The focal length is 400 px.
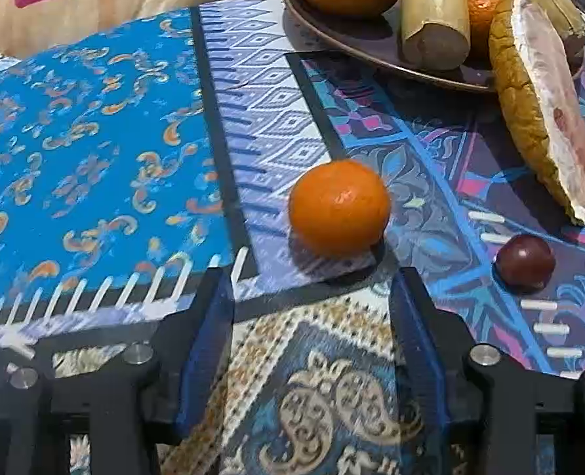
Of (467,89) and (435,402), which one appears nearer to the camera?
(435,402)

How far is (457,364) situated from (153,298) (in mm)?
99

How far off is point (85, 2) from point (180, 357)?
43.5 cm

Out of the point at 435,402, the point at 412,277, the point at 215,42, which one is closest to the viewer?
the point at 435,402

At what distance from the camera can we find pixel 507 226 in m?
0.142

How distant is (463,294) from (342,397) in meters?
0.054

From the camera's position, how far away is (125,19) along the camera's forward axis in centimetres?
35.5

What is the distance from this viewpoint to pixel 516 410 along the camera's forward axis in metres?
0.062

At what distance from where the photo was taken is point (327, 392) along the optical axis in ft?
0.377

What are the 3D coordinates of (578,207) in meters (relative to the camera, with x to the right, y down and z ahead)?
(0.111, -0.008, 0.129)

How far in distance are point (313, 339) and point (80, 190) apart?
0.115 metres

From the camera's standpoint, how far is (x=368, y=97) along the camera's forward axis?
0.600 feet

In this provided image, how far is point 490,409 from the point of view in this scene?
0.064 metres

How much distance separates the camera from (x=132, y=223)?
0.488ft

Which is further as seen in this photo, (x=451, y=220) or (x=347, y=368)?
(x=451, y=220)

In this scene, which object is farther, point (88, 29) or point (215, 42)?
point (88, 29)

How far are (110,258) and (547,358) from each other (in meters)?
0.159

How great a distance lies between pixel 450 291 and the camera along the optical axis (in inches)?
5.11

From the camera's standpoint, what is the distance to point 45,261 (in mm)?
139

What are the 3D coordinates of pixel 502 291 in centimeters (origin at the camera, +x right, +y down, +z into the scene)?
(7.3, 2.1, 12.8)

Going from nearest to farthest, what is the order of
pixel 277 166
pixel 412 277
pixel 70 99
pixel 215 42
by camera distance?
pixel 412 277 → pixel 277 166 → pixel 70 99 → pixel 215 42

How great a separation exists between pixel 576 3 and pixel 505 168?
2.113ft

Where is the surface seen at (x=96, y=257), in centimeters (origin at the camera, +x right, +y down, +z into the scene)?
(-7.4, 1.0, 14.1)
